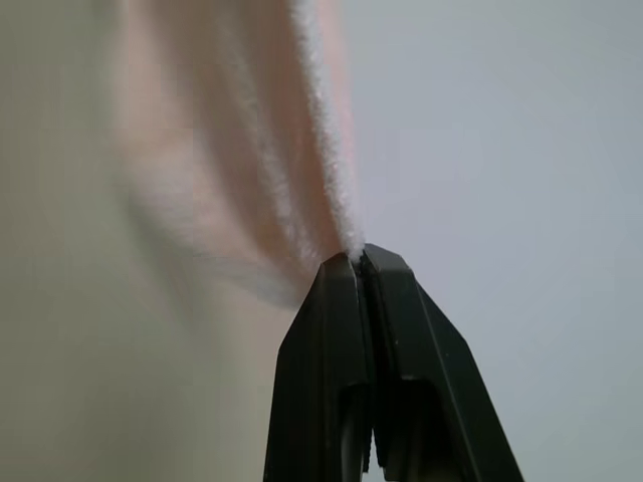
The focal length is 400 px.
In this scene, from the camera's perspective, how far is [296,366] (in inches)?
2.47

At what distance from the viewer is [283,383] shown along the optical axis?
62mm

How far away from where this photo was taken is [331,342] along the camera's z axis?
6.1cm

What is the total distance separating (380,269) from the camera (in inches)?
2.91

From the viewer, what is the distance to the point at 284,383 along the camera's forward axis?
0.062 meters

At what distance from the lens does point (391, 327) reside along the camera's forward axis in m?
0.067

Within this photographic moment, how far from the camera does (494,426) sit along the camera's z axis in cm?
5.8

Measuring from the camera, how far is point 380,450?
0.071 m

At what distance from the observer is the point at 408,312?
0.068m
